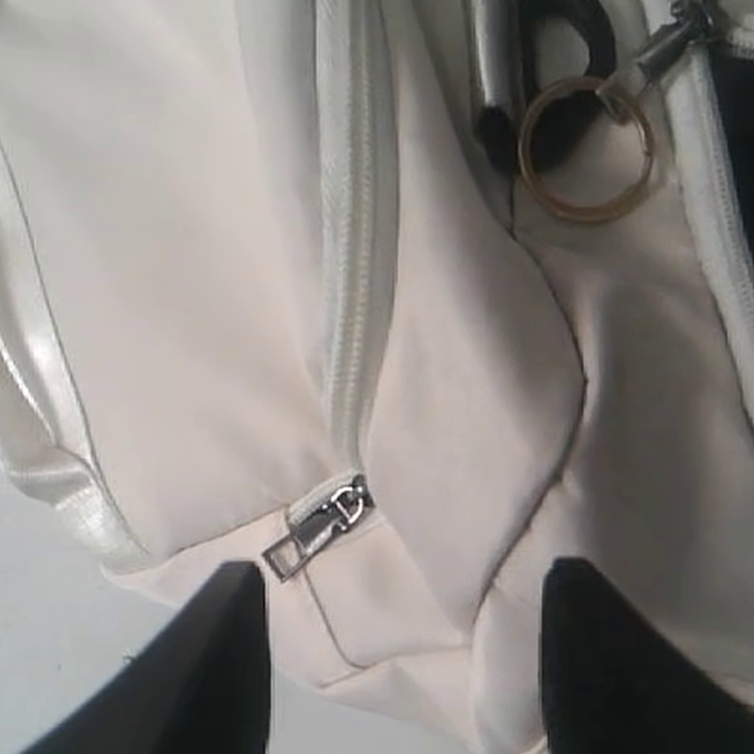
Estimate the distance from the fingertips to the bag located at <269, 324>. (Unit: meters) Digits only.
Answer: 0.155
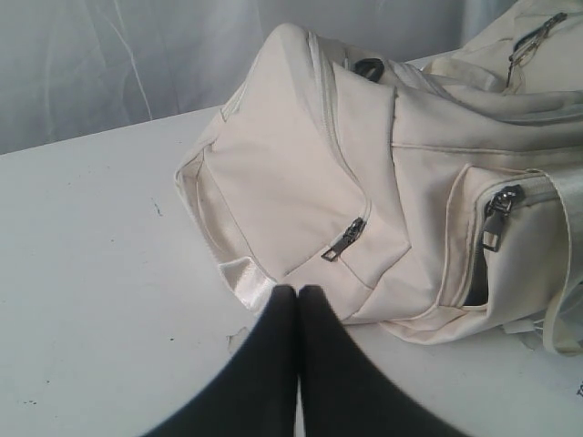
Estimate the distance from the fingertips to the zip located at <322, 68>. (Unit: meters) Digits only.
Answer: 0.194
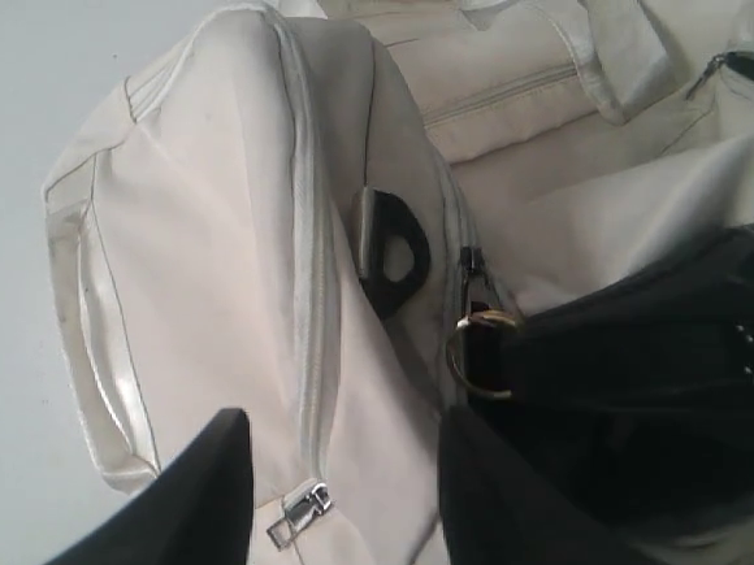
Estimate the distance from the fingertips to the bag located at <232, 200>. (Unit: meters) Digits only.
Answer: 0.180
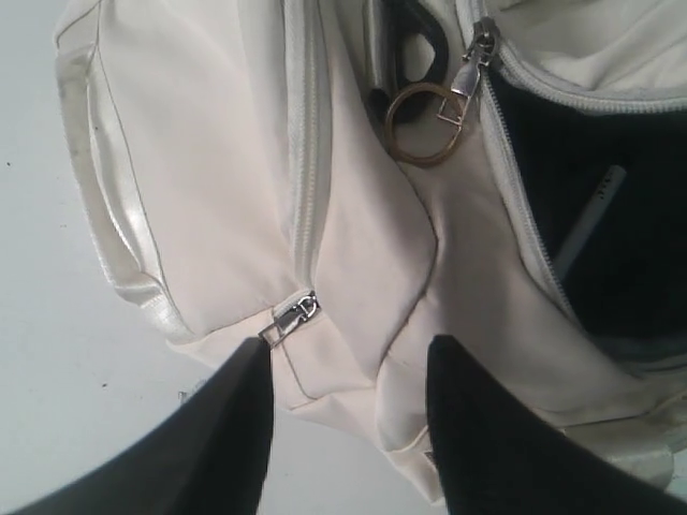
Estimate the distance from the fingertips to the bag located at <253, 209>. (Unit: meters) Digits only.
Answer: 0.159
